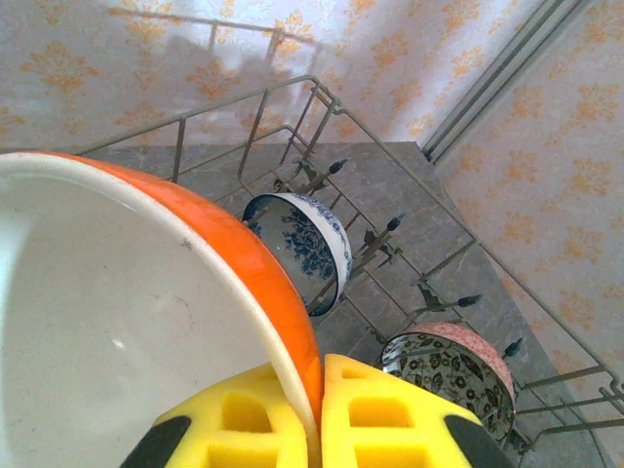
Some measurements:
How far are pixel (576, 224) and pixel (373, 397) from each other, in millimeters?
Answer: 576 millimeters
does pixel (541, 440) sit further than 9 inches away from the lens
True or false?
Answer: true
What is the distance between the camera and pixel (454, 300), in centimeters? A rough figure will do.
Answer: 51 centimeters
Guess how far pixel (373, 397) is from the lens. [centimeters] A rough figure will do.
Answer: 7 centimeters
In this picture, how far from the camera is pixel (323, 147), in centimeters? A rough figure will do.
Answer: 58 centimeters
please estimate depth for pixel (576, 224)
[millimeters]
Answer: 525 millimeters
